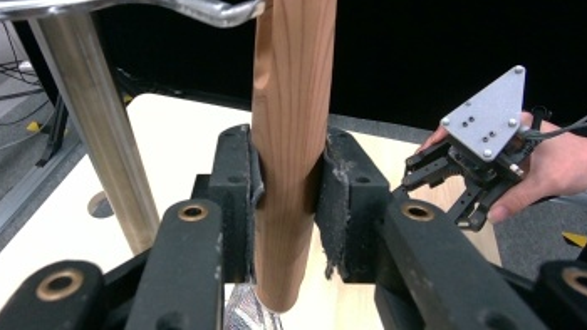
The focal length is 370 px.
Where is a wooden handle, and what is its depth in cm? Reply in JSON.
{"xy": [292, 114], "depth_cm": 8.6}
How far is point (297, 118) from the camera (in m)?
0.086
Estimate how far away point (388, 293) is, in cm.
7.3
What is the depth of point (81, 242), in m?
0.472
